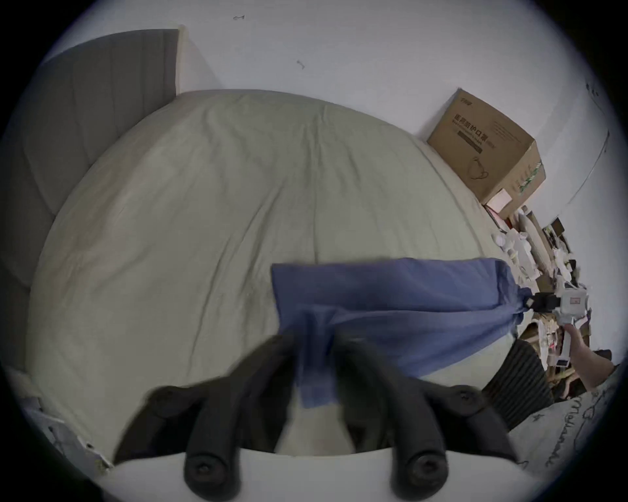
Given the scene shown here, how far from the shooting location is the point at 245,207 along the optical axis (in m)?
0.230

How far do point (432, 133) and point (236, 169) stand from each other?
132.6 centimetres

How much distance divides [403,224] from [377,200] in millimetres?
65

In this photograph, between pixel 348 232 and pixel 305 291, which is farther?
pixel 348 232

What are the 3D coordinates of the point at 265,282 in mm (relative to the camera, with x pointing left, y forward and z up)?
(50, 186, -31)

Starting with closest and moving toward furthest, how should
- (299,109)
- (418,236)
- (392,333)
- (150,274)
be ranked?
(150,274), (392,333), (418,236), (299,109)

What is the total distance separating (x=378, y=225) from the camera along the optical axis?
28.5 centimetres

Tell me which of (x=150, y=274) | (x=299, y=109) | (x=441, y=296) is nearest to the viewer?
(x=150, y=274)

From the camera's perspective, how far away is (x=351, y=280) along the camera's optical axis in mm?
219

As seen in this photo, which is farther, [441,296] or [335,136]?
[335,136]

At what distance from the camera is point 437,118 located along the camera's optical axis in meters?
0.839

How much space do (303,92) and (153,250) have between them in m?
0.964

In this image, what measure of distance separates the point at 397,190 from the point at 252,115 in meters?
0.442

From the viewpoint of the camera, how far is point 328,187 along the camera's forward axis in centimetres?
30.1

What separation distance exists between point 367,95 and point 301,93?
35.1 centimetres

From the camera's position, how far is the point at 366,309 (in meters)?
0.208

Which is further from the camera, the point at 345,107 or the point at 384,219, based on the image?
the point at 345,107

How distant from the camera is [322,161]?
1.137 ft

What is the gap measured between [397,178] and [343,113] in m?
0.492

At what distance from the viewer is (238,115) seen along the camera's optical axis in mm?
403

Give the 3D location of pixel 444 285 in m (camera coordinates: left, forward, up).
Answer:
(-0.221, 0.263, -0.057)

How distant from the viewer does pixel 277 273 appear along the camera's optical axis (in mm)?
195

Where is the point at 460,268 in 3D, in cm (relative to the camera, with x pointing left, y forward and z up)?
(-29.3, 30.0, -3.4)
